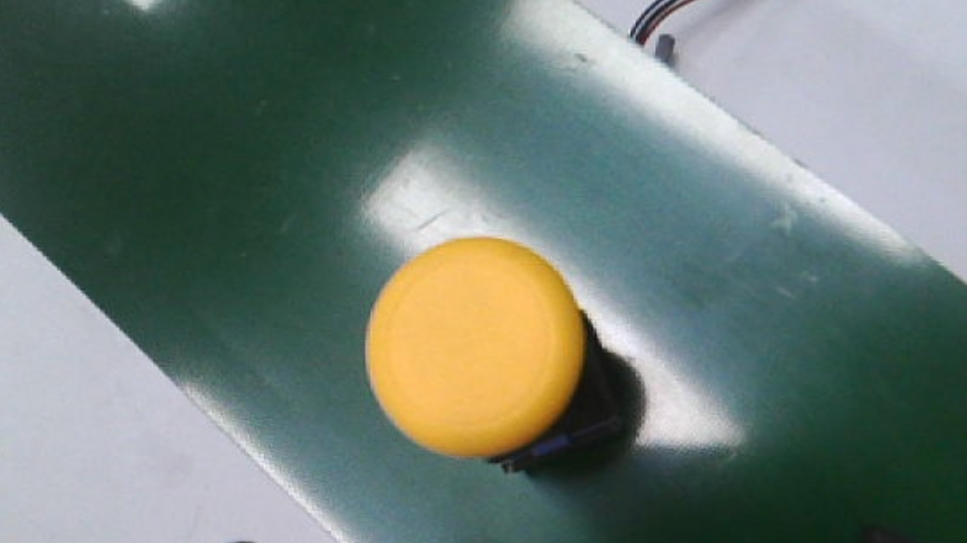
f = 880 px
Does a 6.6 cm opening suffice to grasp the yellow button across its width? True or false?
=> True.
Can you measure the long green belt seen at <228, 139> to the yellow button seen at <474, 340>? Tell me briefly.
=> Approximately 13.7 cm.
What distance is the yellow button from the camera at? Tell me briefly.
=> The camera is 14.3 cm from the yellow button.
